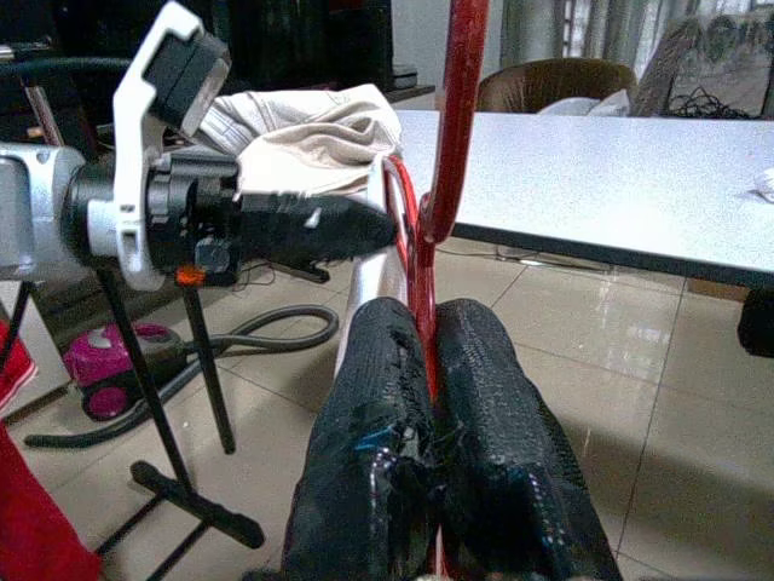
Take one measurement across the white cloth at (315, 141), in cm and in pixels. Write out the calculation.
Real size ~ 29.7 cm
Edge pixels: (215, 147), (400, 136)
Apparent size = sqrt((400 - 215)**2 + (147 - 136)**2) = 185 px
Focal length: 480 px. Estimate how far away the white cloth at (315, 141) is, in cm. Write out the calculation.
Distance = focal length * real size / apparent size = 480 * 29.7 / 185 = 77.1 cm
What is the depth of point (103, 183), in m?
0.23
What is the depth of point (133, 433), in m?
1.22
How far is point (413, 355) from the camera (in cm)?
7.1
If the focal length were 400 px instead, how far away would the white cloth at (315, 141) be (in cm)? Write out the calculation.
Distance = focal length * real size / apparent size = 400 * 29.7 / 185 = 64.2 cm
